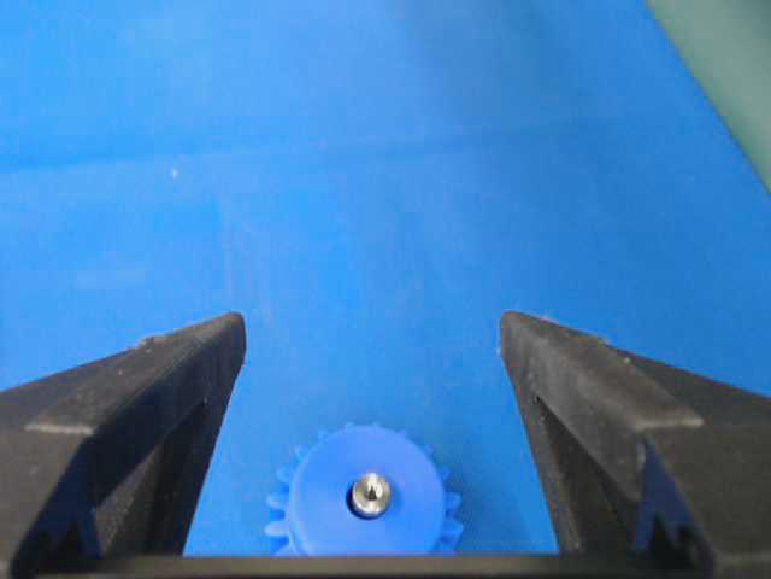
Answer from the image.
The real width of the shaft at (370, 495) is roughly 1.2 cm.
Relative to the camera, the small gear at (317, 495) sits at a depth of 23.9 cm.
